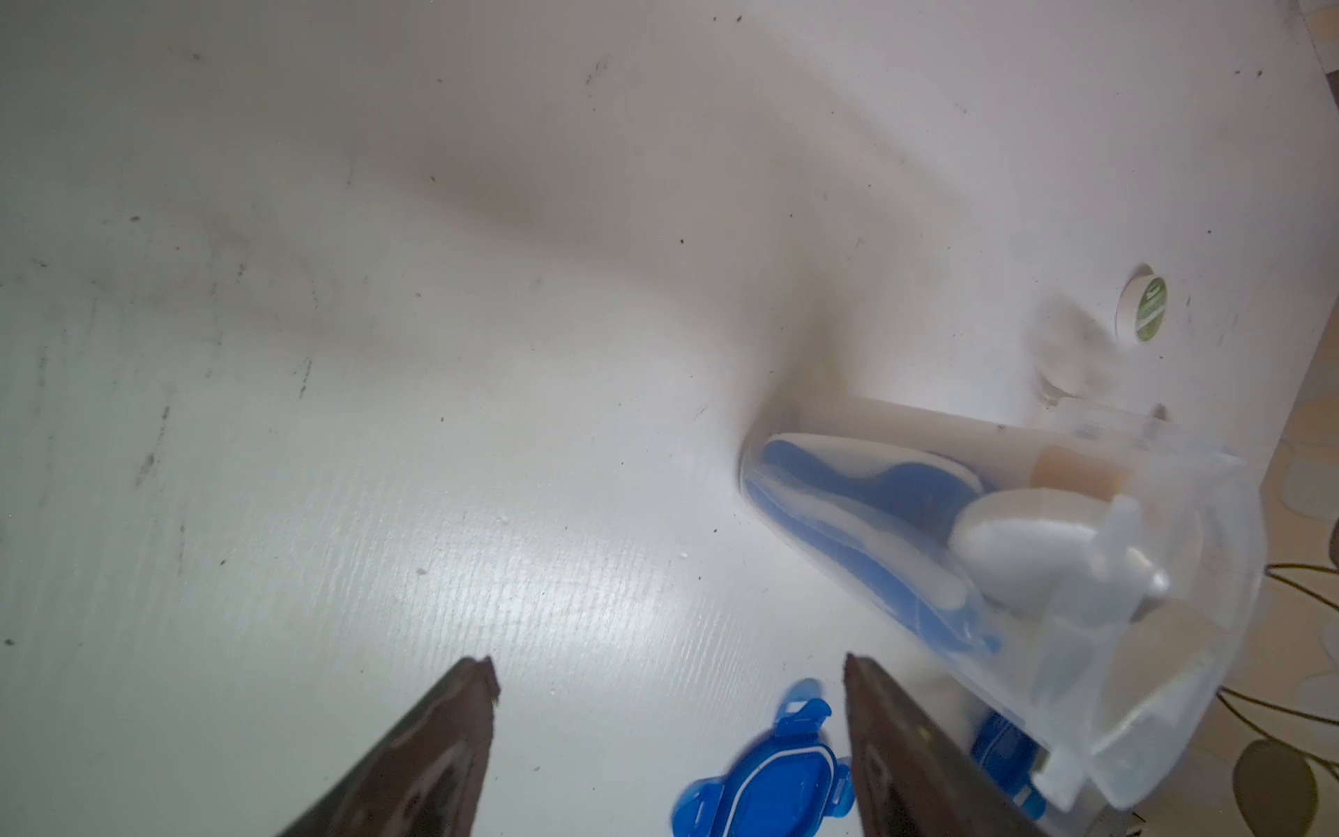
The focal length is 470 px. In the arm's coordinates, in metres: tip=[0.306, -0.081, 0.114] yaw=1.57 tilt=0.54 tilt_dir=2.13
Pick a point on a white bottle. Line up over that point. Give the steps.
White bottle: pixel (1015, 536)
Going straight down, the gripper lands at: (550, 508)
Offset right in the picture ≈ 0.093 m
Offset up in the picture ≈ 0.016 m, after correcting for the viewing angle (in raw pixels, the point is below the landing spot)
Picture right, in the arm's axes = (cos(yaw), sin(yaw)) = (cos(1.57), sin(1.57)) = (0.001, 1.000)
Picture up, in the arm's axes = (-sin(yaw), cos(yaw)) = (-1.000, 0.001)
Move = offset right · picture right + offset up · picture up = 0.093 · (0.001, 1.000) + 0.016 · (-1.000, 0.001) = (-0.016, 0.093) m
Target = tip + move = (0.306, -0.081) + (-0.016, 0.093) = (0.290, 0.012) m
Length of the move = √((-0.016)² + 0.093²) = 0.094 m
Lined up before the move (within 0.02 m)? 0.094 ≥ 0.02, so no
